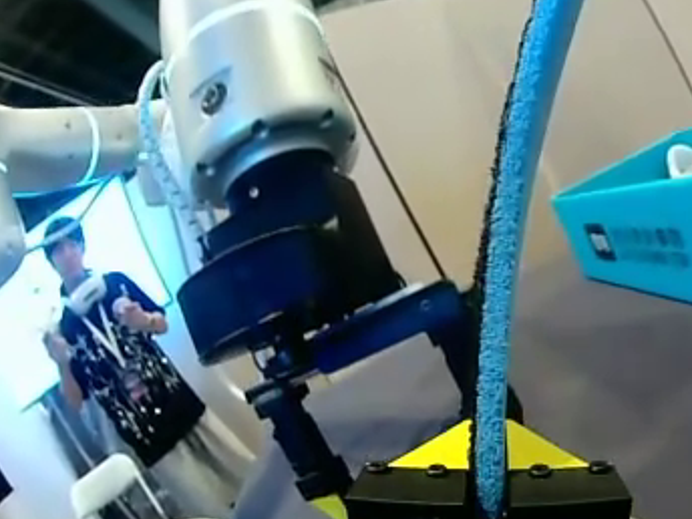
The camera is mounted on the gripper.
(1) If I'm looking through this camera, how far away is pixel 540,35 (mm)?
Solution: approximately 61 mm
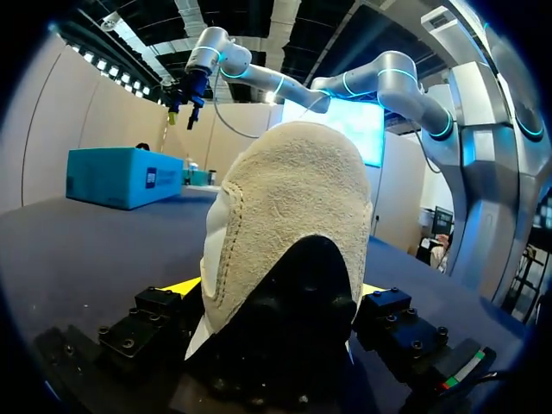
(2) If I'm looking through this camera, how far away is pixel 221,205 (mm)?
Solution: approximately 72 mm
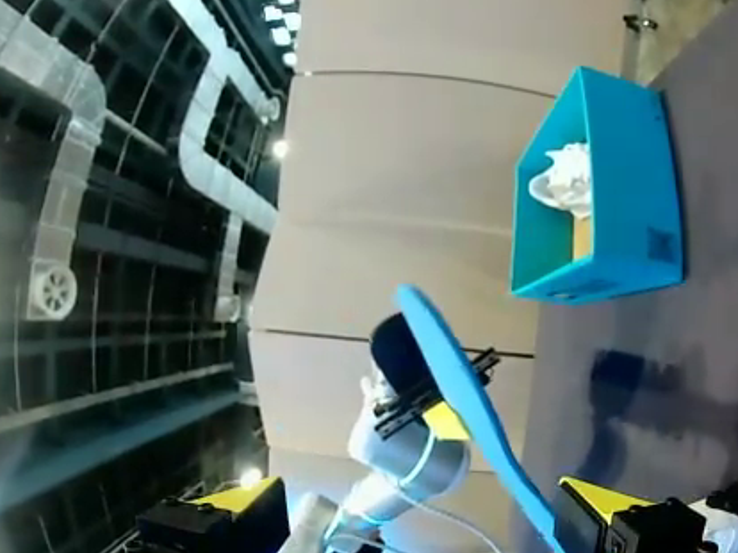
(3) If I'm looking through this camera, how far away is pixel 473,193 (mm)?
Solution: approximately 1876 mm
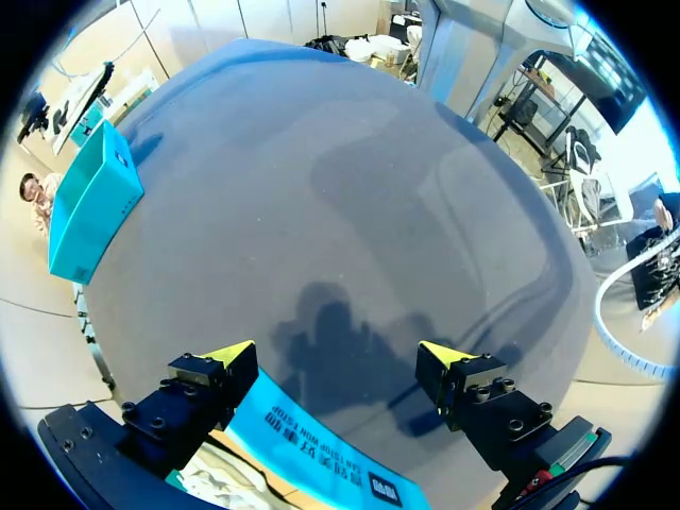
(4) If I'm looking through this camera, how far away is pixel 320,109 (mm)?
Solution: approximately 386 mm
